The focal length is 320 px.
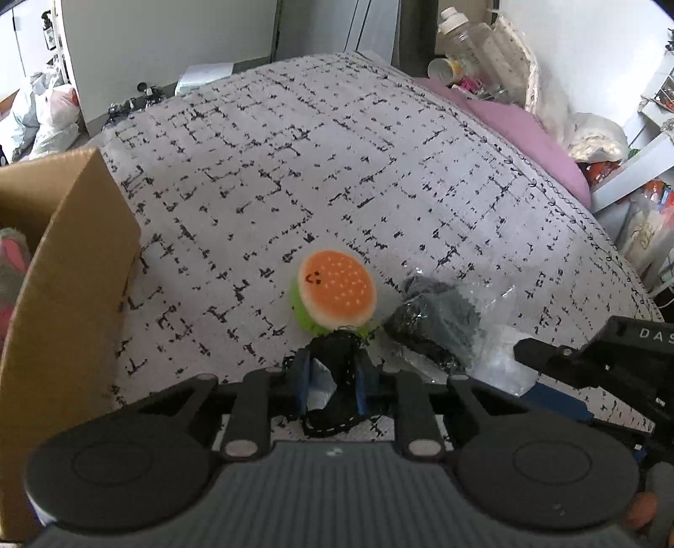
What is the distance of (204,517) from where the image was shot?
3.8 cm

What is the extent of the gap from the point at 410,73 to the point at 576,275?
467 millimetres

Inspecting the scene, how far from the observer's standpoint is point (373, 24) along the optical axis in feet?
2.597

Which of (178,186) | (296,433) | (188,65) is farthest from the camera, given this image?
(188,65)

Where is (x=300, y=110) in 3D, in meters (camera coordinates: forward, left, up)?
(0.296, 0.034, 0.181)

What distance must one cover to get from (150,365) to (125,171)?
0.178 meters

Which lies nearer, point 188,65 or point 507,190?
point 507,190

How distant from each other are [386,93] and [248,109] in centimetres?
17.1

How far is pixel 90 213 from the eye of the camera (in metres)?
0.121

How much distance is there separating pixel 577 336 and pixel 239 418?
27.9cm

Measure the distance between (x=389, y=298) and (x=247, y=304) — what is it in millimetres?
94

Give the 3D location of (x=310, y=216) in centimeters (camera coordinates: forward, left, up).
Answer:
(23.6, 1.7, 5.0)

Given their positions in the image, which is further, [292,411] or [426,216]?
[426,216]

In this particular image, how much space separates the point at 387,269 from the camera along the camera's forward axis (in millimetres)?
221

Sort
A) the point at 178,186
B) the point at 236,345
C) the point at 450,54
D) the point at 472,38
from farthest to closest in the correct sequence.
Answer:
the point at 450,54
the point at 472,38
the point at 178,186
the point at 236,345

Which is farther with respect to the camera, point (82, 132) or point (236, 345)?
point (82, 132)

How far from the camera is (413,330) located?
0.170 m

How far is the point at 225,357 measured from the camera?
0.565 ft

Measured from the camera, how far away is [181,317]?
180mm

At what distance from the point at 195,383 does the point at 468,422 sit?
7.9cm

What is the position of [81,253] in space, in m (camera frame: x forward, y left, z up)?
(0.116, 0.122, 0.014)

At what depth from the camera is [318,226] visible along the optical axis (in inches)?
9.12

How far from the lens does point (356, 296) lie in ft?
0.584
